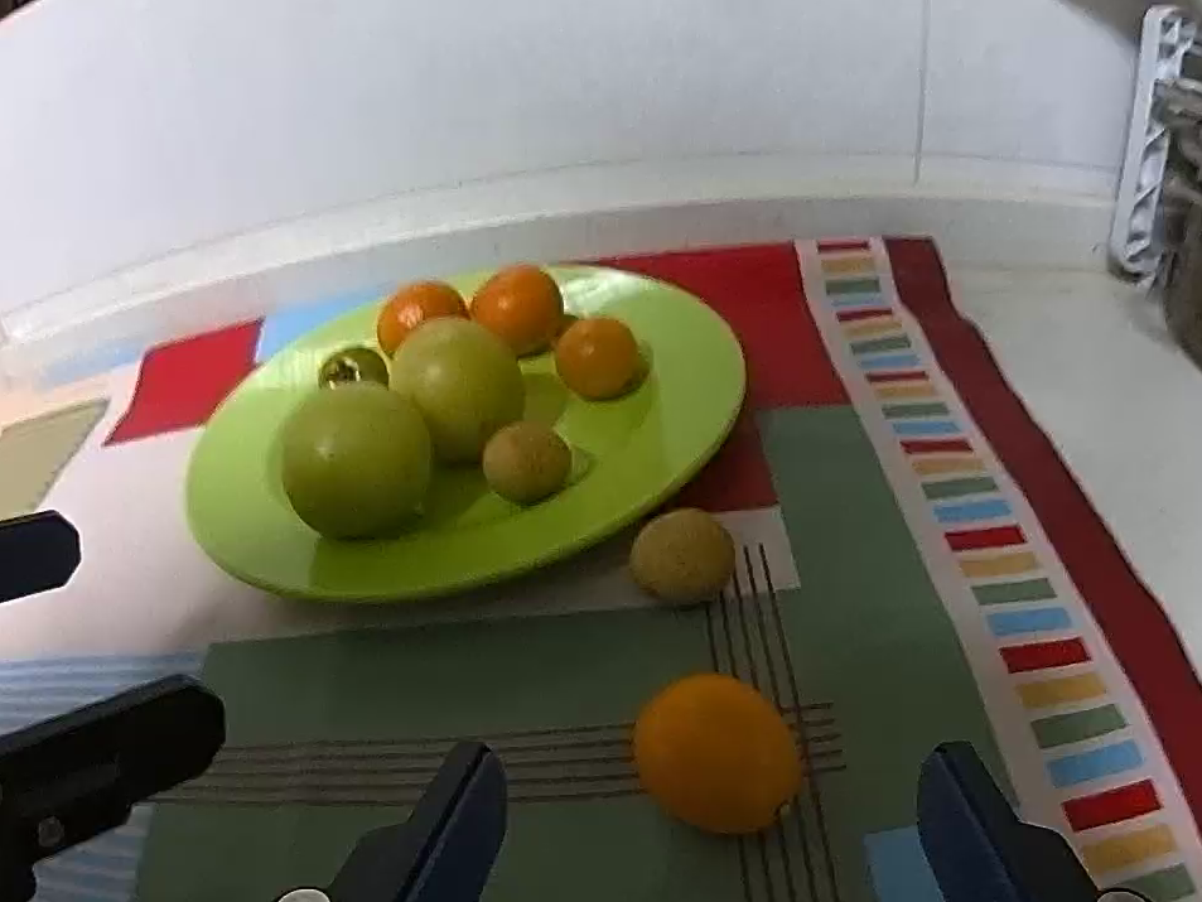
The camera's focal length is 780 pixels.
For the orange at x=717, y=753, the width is 3.6 cm.
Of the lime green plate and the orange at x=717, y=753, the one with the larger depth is the lime green plate.
